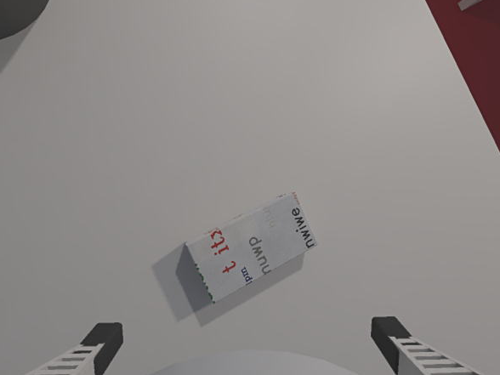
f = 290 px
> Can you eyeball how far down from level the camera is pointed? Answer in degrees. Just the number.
75
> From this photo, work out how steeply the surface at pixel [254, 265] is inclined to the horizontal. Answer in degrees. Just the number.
0
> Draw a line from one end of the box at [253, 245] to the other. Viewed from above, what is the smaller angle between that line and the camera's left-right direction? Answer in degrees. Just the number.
25
